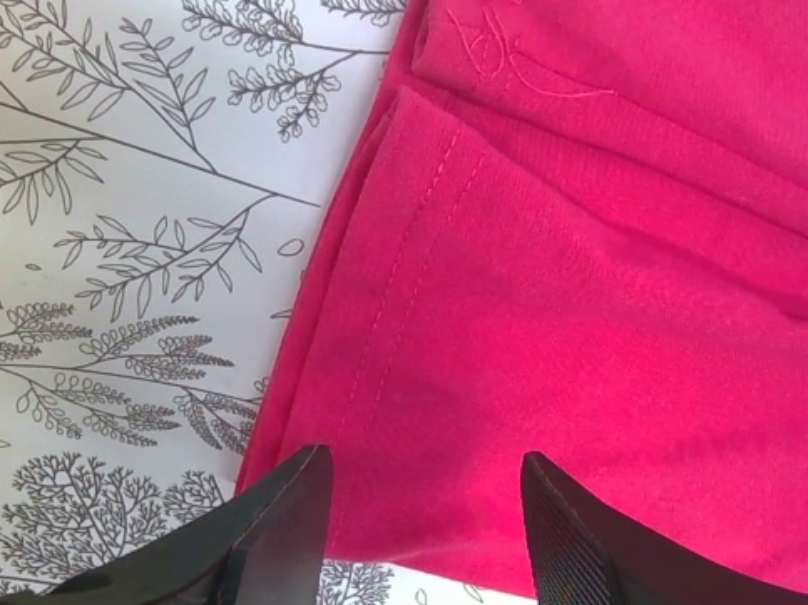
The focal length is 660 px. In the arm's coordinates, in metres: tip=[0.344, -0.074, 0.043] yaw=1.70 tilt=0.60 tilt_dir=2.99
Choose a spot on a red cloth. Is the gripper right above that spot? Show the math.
Red cloth: at (649, 229)
Spot straight below the gripper: (407, 432)
Offset right in the picture ≈ 0.063 m
Offset up in the picture ≈ 0.050 m
Picture right, in the arm's axes = (cos(yaw), sin(yaw)) = (cos(1.70), sin(1.70)) = (-0.129, 0.992)
Picture up, in the arm's axes = (-sin(yaw), cos(yaw)) = (-0.992, -0.129)
Move = offset right * picture right + offset up * picture up = 0.063 * (-0.129, 0.992) + 0.050 * (-0.992, -0.129) = (-0.058, 0.056) m
New position = tip + move = (0.344, -0.074) + (-0.058, 0.056) = (0.286, -0.018) m
Distance to move = sqrt((-0.058)^2 + 0.056^2) = 0.081 m
Lined up (within 0.02 m)? 0.081 >= 0.02, so no
